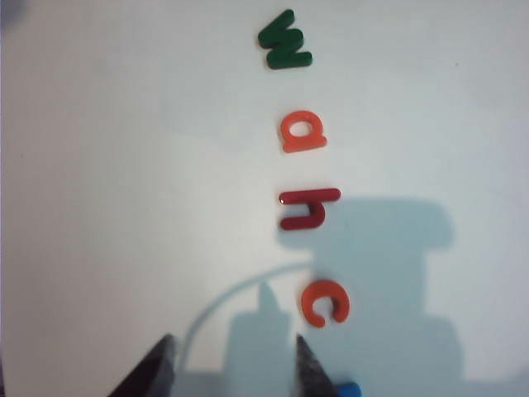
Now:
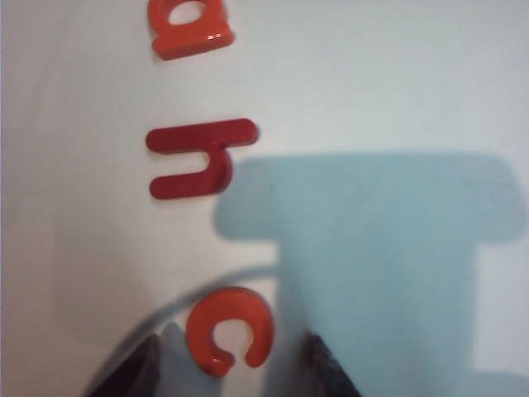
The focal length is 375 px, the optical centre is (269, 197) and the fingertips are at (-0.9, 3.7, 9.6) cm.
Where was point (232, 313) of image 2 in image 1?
[326, 293]
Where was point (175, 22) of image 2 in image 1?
[295, 135]
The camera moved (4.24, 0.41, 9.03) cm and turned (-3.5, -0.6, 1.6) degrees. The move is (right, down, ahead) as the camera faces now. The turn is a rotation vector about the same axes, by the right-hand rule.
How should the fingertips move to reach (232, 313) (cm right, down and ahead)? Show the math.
Match in image 1: (326, 293)
Lens distortion: small
Without the rotation = (326, 293) rotated by (3.5, 0.6, -1.6) degrees = (332, 267)
Disparity in x = 332 - 232 = 100 px
Pixels from centre = 332 - 269 = 63 px
Depth = (focal length * move right - pixels from centre * move ahead) / disparity = (375 * 4.24 - 63 * 9.03) / 100 = (1590 - 568.89) / 100 = 1021.11 / 100 = 10.2 cm
Right of the camera = (x - centre x) * depth / focal length = (232 - 269) * 10.2 / 375 = -1.0 cm
Down from the camera = (y - centre y) * depth / focal length = (313 - 197) * 10.2 / 375 = 3.2 cm
Offset = (right, down, depth) - fingertips = (-1.0, 3.2, 10.2) - (-0.9, 3.7, 9.6) = (-0.1, -0.5, 0.6) cm
Is that point where the fingertips would close? maybe
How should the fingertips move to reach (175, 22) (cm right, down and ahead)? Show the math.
Match in image 1: (295, 135)
Lens distortion: small
Without the rotation = (295, 135) rotated by (3.5, 0.6, -1.6) degrees = (297, 110)
Disparity in x = 297 - 175 = 122 px
Pixels from centre = 297 - 269 = 28 px
Depth = (focal length * move right - pixels from centre * move ahead) / disparity = (375 * 4.24 - 28 * 9.03) / 122 = (1590 - 252.84) / 122 = 1337.16 / 122 = 11.0 cm
Right of the camera = (x - centre x) * depth / focal length = (175 - 269) * 11.0 / 375 = -2.8 cm
Down from the camera = (y - centre y) * depth / focal length = (22 - 197) * 11.0 / 375 = -5.1 cm
Offset = (right, down, depth) - fingertips = (-2.8, -5.1, 11.0) - (-0.9, 3.7, 9.6) = (-1.9, -8.8, 1.4) cm
Is that point where the fingertips would close? no
